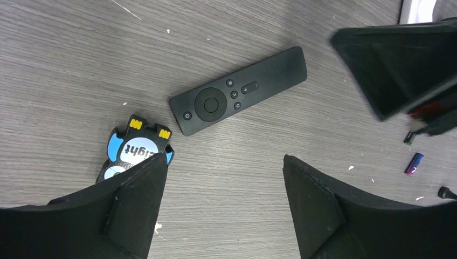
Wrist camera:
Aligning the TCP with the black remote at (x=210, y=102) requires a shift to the left.
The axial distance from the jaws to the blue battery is 5.5 inches.
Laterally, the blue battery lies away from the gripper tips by 13.2 inches right.
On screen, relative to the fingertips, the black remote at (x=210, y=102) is higher.
